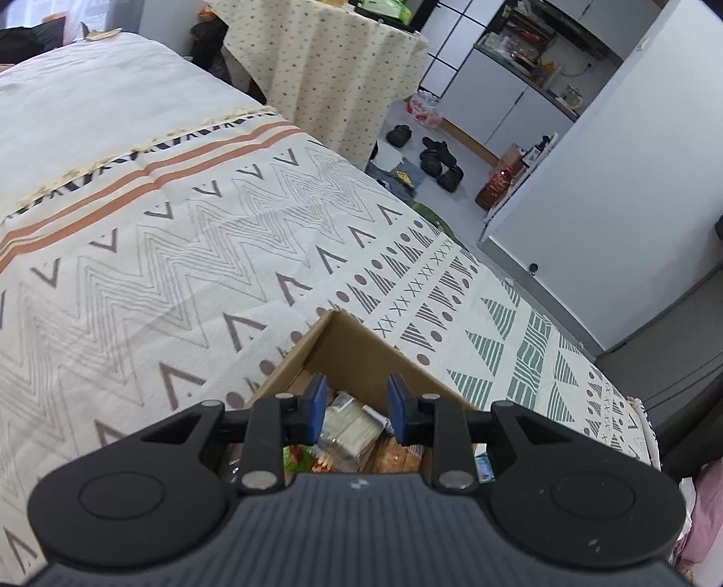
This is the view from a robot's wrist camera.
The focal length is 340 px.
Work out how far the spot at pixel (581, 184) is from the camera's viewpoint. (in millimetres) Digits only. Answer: 1133
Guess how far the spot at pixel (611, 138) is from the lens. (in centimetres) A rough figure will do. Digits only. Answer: 95
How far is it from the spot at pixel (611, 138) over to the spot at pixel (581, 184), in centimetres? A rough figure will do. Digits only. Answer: 26
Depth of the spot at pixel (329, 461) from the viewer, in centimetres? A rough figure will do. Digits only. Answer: 24
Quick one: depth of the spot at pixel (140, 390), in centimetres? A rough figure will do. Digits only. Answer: 23
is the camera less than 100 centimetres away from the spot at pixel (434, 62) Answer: No.
